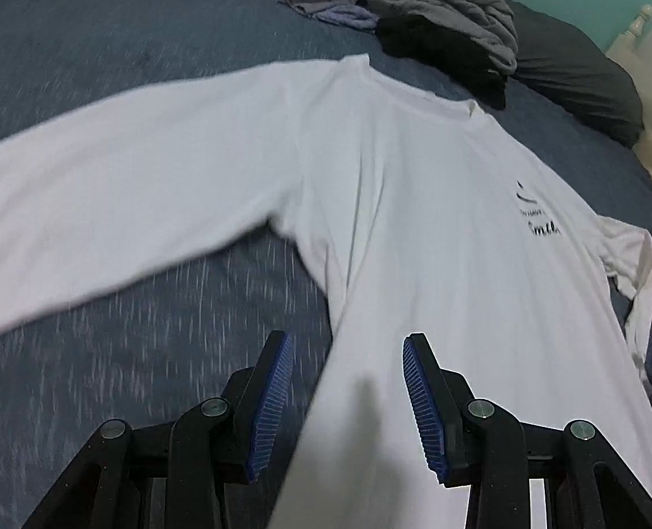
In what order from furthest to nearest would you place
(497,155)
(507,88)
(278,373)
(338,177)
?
(507,88) > (497,155) > (338,177) > (278,373)

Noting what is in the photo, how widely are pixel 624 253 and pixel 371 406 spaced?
0.49 metres

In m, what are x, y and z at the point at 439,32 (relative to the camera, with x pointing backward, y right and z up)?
(-0.500, 0.195, 0.408)

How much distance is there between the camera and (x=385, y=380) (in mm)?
186

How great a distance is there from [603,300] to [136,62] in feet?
1.82

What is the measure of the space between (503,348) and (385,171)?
0.575ft

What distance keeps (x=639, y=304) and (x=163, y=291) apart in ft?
1.85

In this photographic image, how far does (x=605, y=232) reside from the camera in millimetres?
396

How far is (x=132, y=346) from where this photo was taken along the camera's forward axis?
156mm

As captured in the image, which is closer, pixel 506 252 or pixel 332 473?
pixel 332 473

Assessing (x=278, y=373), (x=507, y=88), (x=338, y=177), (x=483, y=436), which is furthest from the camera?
(x=507, y=88)

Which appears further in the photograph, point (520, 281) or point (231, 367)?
point (520, 281)

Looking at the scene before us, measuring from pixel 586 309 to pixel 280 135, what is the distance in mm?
339

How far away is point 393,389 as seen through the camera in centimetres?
18.4

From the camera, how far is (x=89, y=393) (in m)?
0.14

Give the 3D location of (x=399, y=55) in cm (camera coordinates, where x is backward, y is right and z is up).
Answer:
(-51.0, 11.9, 35.2)

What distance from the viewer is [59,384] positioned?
12.9cm

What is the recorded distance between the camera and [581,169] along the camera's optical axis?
568mm

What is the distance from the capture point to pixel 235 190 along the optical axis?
211 mm

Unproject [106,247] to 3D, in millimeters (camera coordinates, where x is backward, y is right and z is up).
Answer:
(-168, -121, 8)

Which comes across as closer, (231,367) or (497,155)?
(231,367)

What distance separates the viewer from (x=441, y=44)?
50.5cm

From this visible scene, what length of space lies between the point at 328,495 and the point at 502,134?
0.49 meters
